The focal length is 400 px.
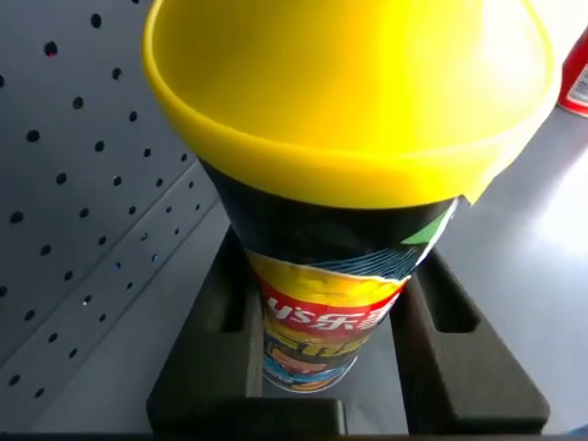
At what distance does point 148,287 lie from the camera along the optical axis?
0.895 feet

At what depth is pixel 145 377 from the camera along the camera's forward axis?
0.765 ft

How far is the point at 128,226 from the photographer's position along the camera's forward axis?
24.6cm

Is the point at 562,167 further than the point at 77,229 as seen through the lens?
Yes

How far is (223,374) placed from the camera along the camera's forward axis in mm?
68

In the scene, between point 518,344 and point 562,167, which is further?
point 562,167

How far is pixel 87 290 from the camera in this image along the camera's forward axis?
23.2 cm

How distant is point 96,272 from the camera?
23.4 centimetres

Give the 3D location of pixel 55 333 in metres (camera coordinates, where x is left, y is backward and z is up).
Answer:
(0.133, -0.220, -0.063)

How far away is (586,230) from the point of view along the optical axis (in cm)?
28.8

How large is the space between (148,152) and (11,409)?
0.525 ft

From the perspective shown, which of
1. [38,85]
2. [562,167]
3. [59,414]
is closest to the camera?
[38,85]

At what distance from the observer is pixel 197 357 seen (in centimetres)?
7.1

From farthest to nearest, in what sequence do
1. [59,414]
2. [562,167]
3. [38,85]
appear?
[562,167], [59,414], [38,85]

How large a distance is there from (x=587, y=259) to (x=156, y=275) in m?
0.30

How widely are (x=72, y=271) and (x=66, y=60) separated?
0.11 metres

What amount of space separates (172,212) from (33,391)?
13.2cm

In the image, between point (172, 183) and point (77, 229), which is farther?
point (172, 183)

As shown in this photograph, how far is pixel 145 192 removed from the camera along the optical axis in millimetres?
253

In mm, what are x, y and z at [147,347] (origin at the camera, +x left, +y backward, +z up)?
(91, -246, -79)

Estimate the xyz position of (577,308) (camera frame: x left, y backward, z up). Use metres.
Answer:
(-0.178, -0.248, -0.055)

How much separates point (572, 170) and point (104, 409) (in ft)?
1.26
